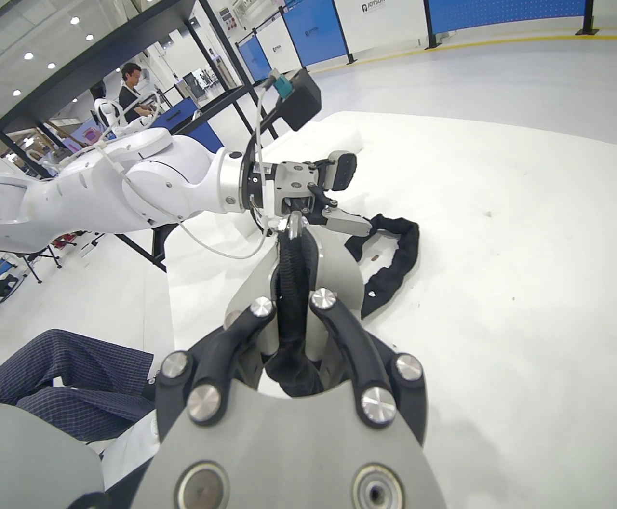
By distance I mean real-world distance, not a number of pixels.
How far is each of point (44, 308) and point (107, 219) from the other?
2.799 m

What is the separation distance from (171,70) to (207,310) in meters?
4.965

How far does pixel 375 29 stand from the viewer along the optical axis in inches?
108.78

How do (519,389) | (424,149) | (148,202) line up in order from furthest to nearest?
1. (424,149)
2. (148,202)
3. (519,389)

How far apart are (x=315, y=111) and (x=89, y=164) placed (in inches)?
9.49

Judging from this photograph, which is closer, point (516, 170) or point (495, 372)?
point (495, 372)

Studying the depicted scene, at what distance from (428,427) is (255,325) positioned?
7.04 inches

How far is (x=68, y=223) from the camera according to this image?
0.899 feet

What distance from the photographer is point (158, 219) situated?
0.905ft

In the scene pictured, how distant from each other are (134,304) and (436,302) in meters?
1.708

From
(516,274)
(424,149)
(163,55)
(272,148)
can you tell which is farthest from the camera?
(163,55)

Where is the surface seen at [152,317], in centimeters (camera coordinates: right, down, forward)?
(-80.0, 41.2, 128.0)

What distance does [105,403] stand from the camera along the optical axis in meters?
0.605

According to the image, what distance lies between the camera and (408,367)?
0.068 m

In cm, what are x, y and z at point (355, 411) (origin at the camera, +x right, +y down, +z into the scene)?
(1.5, 4.1, 5.5)

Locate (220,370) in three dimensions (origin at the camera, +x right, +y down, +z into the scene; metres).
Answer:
(-0.021, 0.035, 0.062)

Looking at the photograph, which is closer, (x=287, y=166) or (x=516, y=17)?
(x=287, y=166)

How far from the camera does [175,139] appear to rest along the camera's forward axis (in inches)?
10.79

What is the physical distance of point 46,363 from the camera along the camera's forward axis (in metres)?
0.674

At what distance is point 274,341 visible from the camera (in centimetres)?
8.8

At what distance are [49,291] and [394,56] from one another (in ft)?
15.559

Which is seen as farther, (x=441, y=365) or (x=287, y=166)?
(x=287, y=166)

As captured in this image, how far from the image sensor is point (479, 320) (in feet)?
0.623
